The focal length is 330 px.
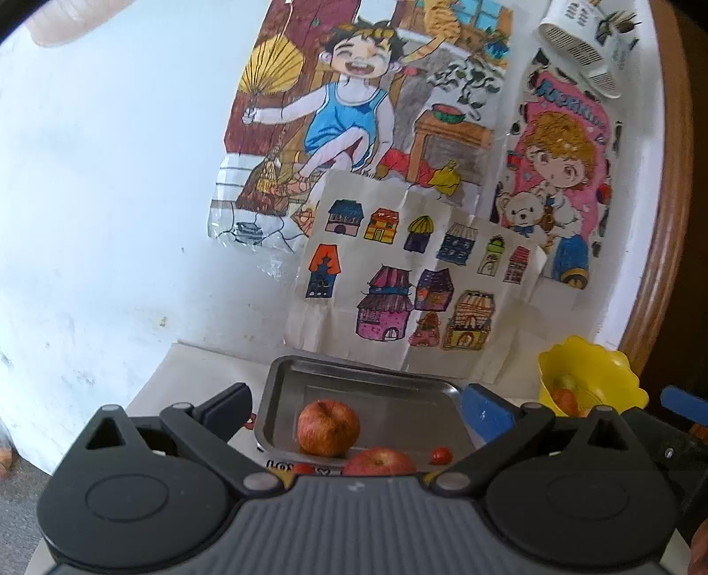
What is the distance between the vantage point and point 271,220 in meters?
0.431

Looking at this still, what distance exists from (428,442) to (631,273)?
1.699ft

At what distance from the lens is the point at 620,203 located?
1.521ft

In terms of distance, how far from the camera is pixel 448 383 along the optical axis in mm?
525

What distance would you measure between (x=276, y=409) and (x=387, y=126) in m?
0.407

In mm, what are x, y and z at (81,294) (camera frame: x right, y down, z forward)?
(-492, -22, 426)

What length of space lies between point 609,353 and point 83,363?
102.0 centimetres

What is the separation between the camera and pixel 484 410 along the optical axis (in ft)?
0.375

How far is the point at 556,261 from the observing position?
0.490 m

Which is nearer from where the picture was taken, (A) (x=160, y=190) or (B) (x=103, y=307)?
(A) (x=160, y=190)

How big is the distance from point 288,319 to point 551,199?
0.467m

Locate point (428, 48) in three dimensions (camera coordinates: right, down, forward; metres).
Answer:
(0.105, -0.383, 0.364)

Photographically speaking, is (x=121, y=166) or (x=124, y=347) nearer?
(x=121, y=166)

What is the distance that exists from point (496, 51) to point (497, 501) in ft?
1.903

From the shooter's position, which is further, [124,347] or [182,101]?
[124,347]

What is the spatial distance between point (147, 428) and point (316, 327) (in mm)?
396

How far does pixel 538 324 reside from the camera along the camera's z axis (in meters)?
0.526

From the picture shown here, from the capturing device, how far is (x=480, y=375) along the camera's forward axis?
0.541 metres

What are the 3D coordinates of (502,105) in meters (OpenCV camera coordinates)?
(0.223, -0.311, 0.400)

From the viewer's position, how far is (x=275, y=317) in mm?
476

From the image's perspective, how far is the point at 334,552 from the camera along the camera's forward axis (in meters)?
0.039
